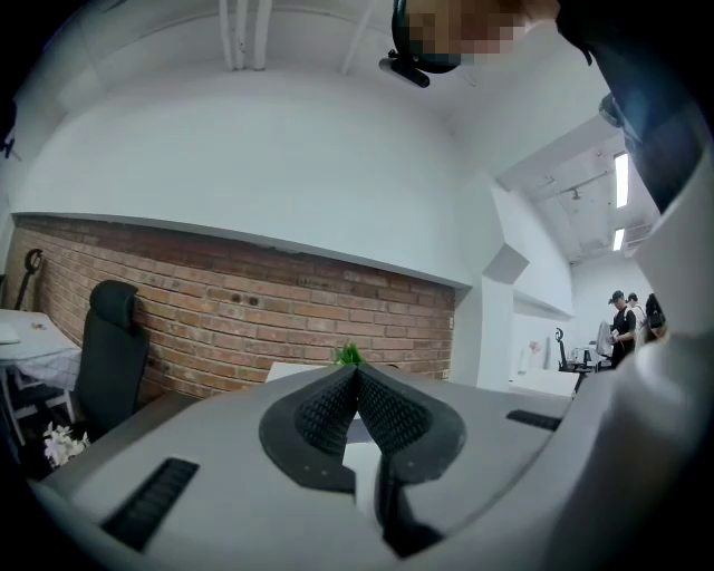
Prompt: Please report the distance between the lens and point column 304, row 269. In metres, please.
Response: 0.67 metres

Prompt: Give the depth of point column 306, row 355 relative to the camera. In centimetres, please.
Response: 62 centimetres

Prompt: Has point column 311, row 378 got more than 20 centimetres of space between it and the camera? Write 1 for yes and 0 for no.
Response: 0

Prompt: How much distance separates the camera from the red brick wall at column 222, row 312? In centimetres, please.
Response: 54 centimetres

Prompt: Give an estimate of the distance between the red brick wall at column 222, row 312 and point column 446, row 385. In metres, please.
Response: 0.73 metres

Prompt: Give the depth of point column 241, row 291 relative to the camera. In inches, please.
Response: 23 inches

